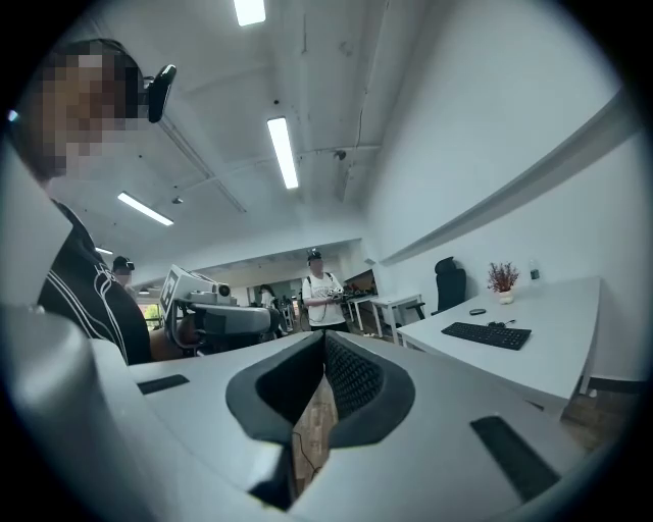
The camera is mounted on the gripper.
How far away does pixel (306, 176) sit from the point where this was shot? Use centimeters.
Close to 274 centimeters.
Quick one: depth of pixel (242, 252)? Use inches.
Close to 132 inches.
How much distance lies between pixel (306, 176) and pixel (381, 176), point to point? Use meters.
1.36 meters
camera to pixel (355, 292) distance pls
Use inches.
It's roughly 177 inches from the lens.
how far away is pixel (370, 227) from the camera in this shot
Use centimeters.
That's 336 centimeters.
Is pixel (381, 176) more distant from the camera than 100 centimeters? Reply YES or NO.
YES.
